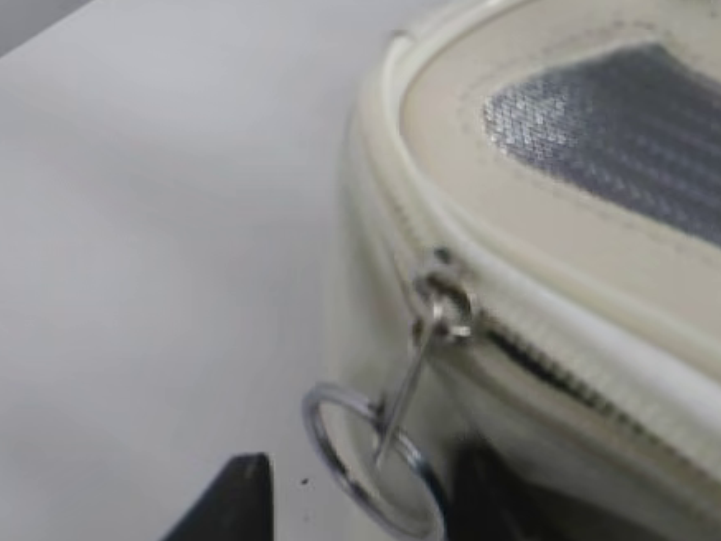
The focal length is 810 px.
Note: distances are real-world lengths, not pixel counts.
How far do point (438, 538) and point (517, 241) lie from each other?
0.06 m

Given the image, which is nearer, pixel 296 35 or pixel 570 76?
pixel 570 76

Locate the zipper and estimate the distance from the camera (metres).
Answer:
(606, 378), 0.089 metres

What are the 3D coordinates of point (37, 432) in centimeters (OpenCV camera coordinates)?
(-9.6, 4.8, 23.9)

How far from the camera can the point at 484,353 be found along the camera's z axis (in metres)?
0.10

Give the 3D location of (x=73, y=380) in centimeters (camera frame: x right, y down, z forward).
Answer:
(-9.0, 3.4, 25.1)

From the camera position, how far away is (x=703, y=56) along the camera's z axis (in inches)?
5.09

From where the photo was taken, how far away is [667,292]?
9.3 cm

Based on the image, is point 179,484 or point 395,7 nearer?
point 179,484

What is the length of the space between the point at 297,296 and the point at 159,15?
0.18m

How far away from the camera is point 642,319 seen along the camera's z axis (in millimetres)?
89

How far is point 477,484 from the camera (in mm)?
105

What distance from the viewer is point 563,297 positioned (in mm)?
93

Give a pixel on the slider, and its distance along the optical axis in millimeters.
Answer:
(441, 312), 103 millimeters

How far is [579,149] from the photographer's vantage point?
0.11 m

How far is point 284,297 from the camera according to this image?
0.28 m

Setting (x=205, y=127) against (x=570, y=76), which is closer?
(x=570, y=76)

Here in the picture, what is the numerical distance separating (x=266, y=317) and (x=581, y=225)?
179mm

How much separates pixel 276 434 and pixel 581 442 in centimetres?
15.9
